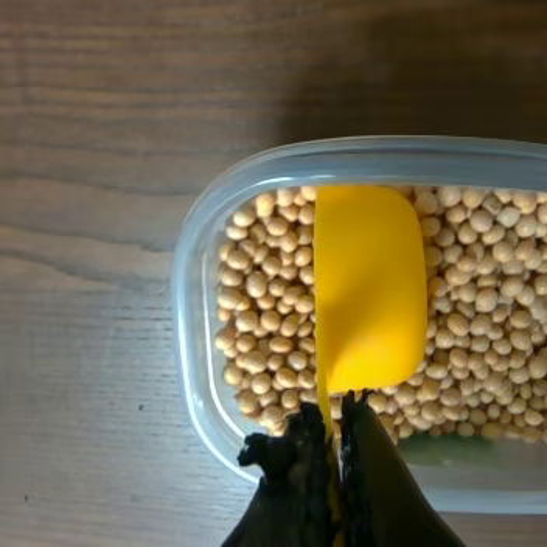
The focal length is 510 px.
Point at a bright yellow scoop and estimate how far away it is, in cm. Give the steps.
Location: (370, 269)
Endpoints: (316, 304), (425, 304)
Span in pixels = 425 - 316 = 109 px
Real span ≈ 3.2 cm
Distance = focal length * real span / span in pixels = 510 * 3.2 / 109 = 15.0 cm
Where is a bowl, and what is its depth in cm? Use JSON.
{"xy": [504, 476], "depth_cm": 17.4}
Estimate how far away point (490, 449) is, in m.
0.181
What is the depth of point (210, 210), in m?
0.142
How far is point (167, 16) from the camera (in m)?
0.194
